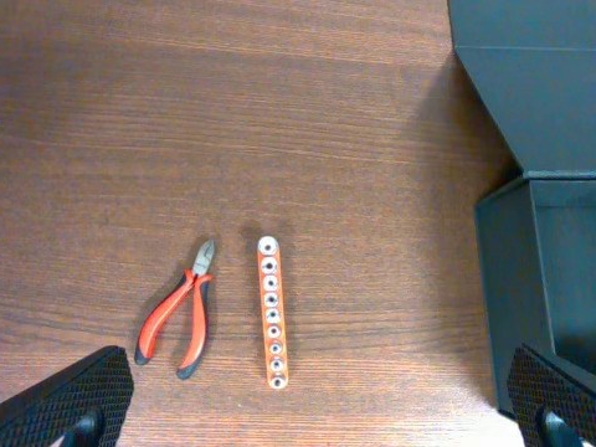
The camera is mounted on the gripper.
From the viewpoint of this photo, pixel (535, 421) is 8.2 cm away.
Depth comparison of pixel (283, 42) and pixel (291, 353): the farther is pixel (283, 42).
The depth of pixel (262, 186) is 36.4 cm.
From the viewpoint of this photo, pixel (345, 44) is 39.8 cm away.
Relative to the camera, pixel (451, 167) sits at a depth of 37.2 cm.
